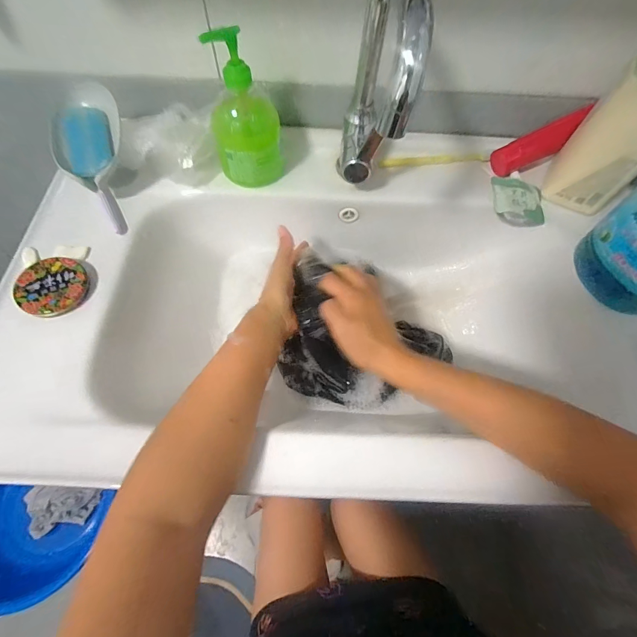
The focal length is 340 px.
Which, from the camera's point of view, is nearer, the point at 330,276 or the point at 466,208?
the point at 330,276

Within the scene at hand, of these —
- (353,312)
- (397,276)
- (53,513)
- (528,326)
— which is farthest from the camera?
(53,513)

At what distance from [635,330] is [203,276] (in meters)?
0.543

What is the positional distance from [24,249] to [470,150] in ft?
1.952

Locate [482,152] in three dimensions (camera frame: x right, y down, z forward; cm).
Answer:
(23.6, -23.9, 49.6)

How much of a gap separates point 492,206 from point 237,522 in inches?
38.74

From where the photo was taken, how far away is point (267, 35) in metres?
0.437

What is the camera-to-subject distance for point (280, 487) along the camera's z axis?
300 mm

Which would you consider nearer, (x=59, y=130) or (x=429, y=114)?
(x=59, y=130)

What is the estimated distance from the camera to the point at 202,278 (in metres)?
0.479

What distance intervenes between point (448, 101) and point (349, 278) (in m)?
0.299

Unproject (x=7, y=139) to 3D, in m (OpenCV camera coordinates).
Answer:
(-0.629, -0.361, 0.697)

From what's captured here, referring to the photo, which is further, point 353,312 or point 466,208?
point 466,208

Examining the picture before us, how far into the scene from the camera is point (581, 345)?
423mm

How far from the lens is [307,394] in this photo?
421 mm

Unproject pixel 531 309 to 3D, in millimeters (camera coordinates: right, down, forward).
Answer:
(288, -13, 465)

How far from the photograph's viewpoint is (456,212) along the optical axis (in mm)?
481

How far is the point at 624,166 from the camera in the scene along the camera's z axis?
1.298 feet

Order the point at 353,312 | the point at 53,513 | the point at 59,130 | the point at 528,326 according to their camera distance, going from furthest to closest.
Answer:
the point at 53,513
the point at 528,326
the point at 59,130
the point at 353,312

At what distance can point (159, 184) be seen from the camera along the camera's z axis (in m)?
0.463

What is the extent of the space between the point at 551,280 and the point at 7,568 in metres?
1.118

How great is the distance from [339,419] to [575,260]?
0.355m

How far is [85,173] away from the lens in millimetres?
418
